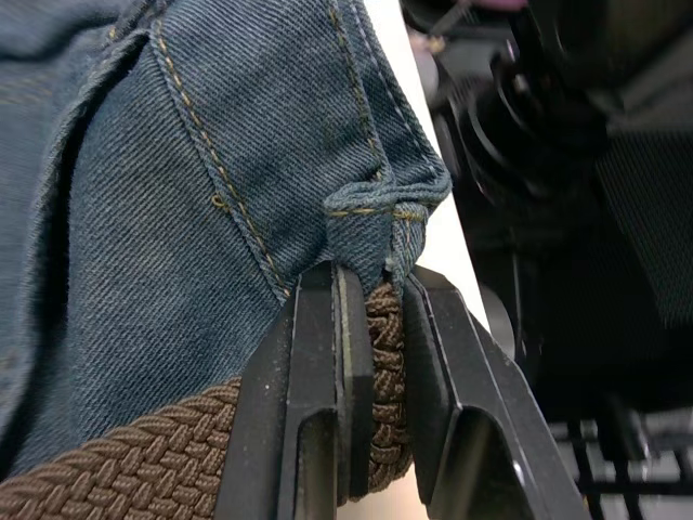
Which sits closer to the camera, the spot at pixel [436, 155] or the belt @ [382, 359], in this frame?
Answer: The belt @ [382, 359].
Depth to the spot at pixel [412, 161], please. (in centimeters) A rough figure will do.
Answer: 10 centimeters.
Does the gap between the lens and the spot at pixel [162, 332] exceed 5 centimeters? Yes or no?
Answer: Yes.
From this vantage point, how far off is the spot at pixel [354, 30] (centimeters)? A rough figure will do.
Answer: 9 centimeters.
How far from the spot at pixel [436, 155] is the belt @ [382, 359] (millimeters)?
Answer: 49 millimeters.
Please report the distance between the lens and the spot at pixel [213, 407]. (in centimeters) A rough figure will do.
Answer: 7 centimeters.
